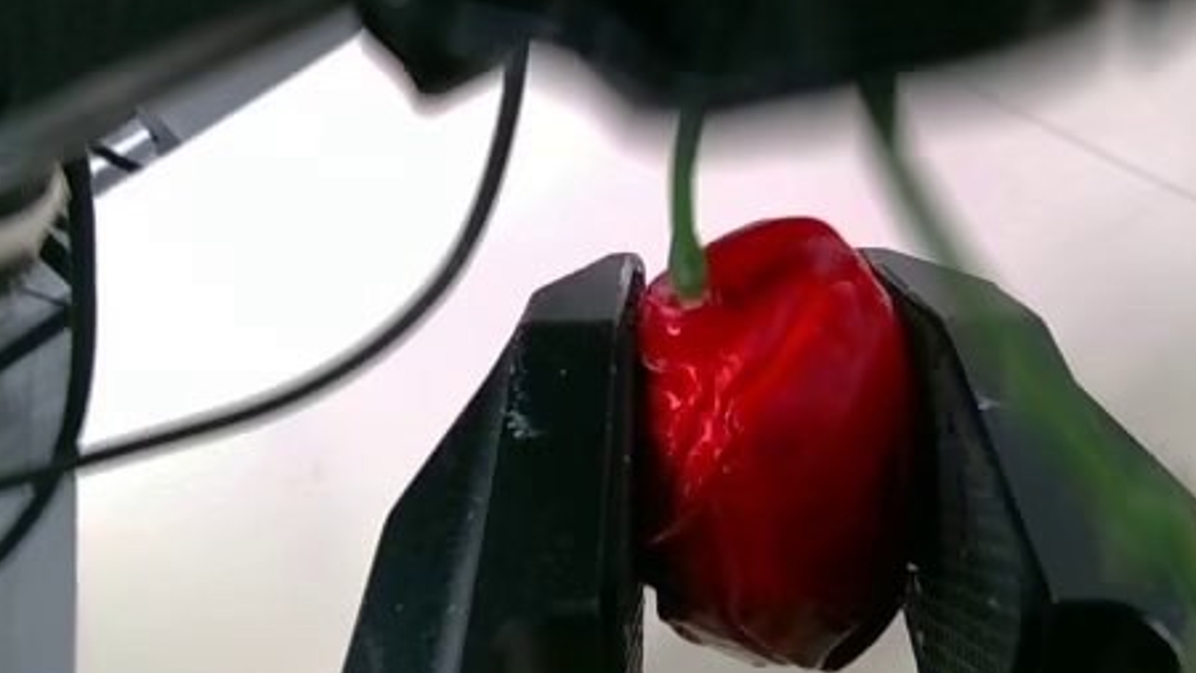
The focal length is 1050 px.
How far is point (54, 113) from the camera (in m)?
0.094
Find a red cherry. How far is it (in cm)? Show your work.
Position in the image: (772, 426)
Edges: (777, 219), (777, 663)
Span in pixels = 663 - 219 = 444 px
Actual span ≈ 3.2 cm
Distance = focal length × actual span / span in pixels = 1050 × 3.2 / 444 = 7.6 cm
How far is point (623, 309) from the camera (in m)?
0.076
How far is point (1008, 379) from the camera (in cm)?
6.7
